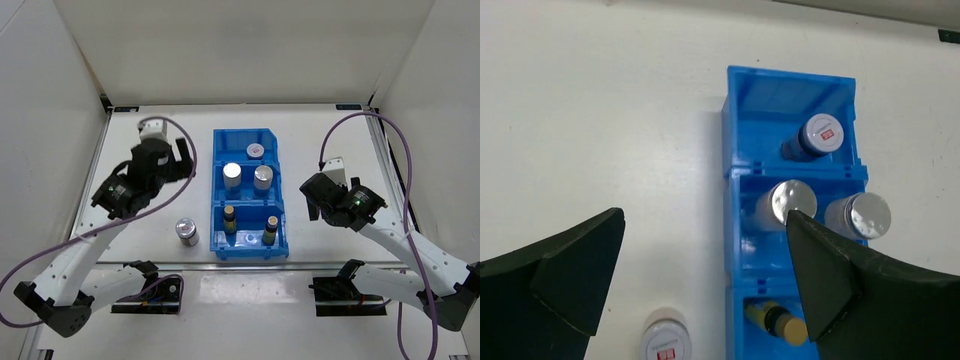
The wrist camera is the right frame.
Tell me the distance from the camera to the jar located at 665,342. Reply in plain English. The scene depth at the jar located at 665,342 is 33.9 centimetres.
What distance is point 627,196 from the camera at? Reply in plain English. The depth of point 627,196 is 46.0 centimetres.
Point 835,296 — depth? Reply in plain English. From the lens, point 835,296 is about 8.8 centimetres away.
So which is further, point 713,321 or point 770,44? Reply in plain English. Of point 713,321 and point 770,44, the more distant from the viewpoint is point 770,44.
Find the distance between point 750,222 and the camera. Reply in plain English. The camera's distance to point 750,222 comes out to 43.4 centimetres.
